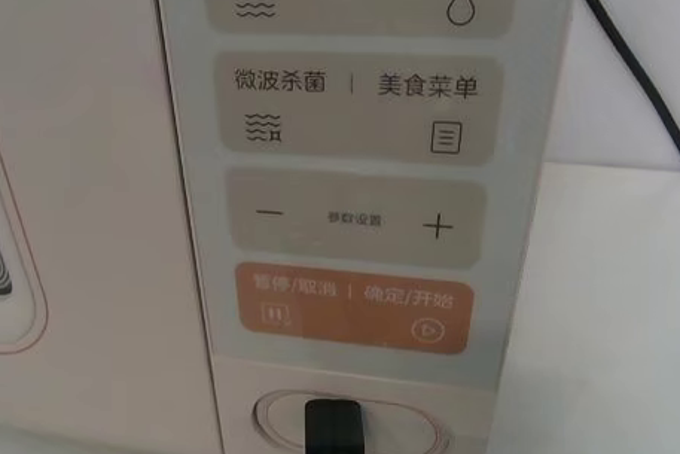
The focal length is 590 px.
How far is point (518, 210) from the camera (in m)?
0.128
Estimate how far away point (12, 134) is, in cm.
14.7
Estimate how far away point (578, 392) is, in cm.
24.3
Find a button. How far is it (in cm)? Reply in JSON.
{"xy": [399, 432], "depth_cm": 17.1}
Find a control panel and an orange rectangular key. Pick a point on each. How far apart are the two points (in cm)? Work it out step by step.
Control panel: pixel (365, 136), depth ≈ 12.6 cm
Orange rectangular key: pixel (351, 307), depth ≈ 15.0 cm
Gap across the image ≈ 4.1 cm
Depth gap = 15.0 − 12.6 = 2.4 cm
Total distance = √(gap across the image² + depth gap²) = √(4.1² + 2.4²) = 4.8 cm
